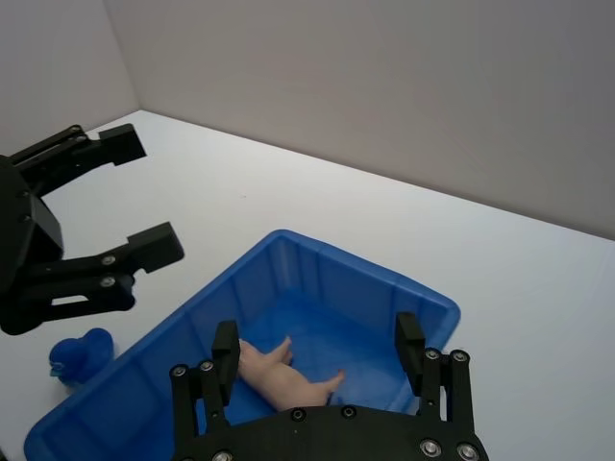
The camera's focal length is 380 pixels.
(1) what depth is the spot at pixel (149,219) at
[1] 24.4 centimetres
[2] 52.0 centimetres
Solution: 2
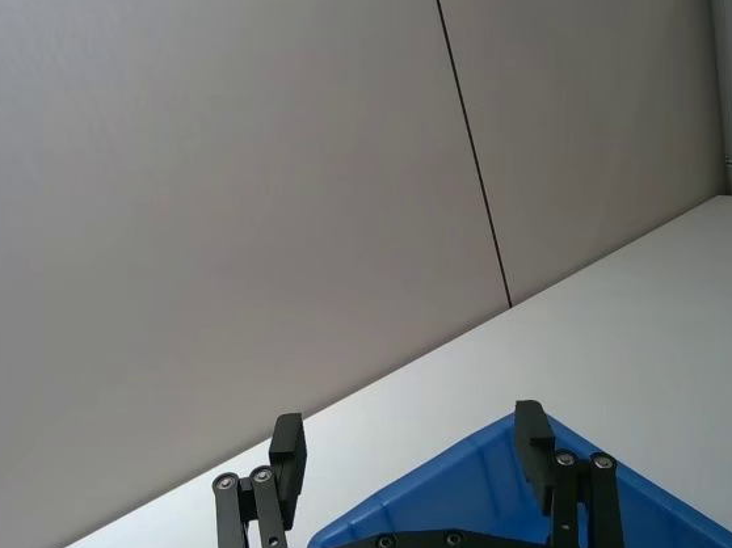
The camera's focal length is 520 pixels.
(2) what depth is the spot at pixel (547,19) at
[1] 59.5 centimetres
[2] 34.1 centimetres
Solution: 1
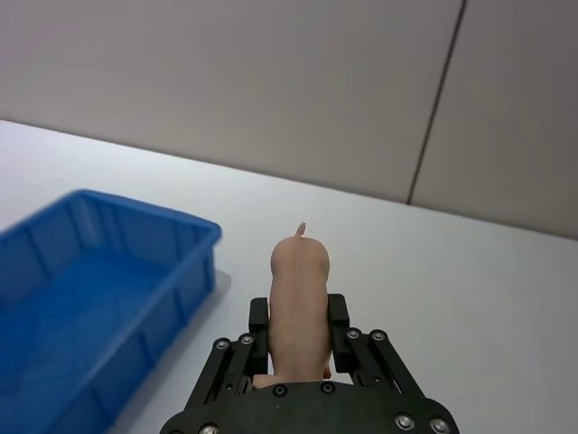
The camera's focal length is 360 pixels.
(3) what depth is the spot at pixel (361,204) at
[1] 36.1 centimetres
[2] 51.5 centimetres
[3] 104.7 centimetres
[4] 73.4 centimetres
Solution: 2
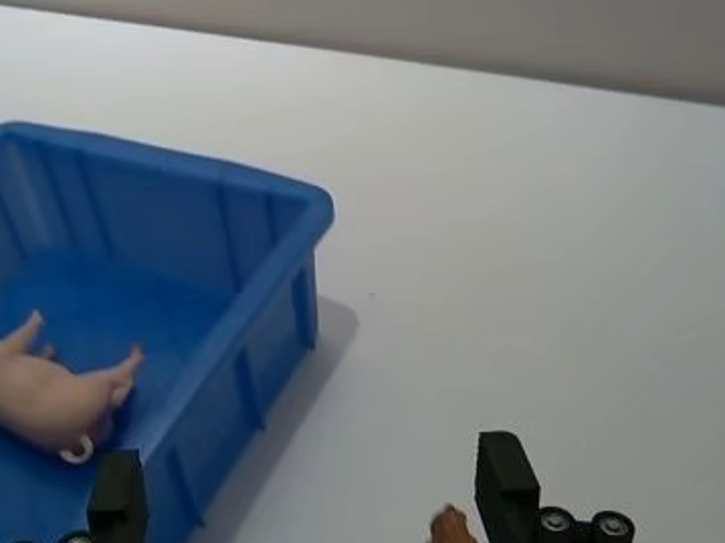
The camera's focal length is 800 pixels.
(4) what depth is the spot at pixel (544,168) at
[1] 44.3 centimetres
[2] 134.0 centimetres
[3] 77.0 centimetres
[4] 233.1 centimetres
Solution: 1
